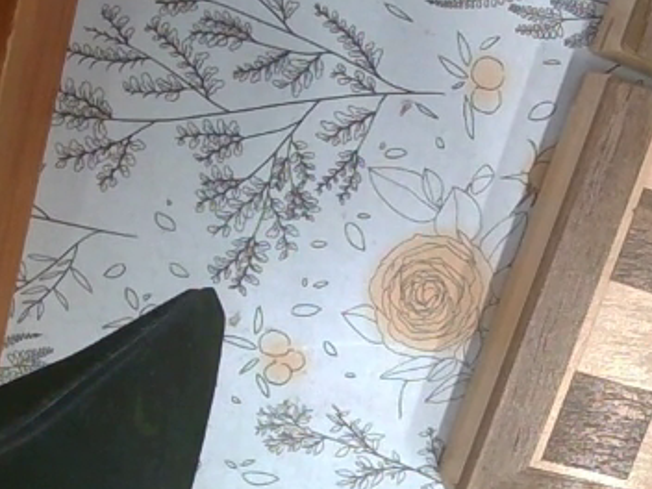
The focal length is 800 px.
What is the distance between the camera and the spot at (436, 221)?
~25.0cm
What's the range from the camera to the spot at (378, 447)?
~26.5cm
For this image, is the spot at (356, 488) less than 36cm away from the camera? (yes/no)
Yes
From this vantage point, how far off is the spot at (117, 230)?
~24.7cm
Can you tell how far the spot at (271, 176) is from the camera?
~24.5cm
distance from camera to the spot at (612, 236)?
~22.7cm
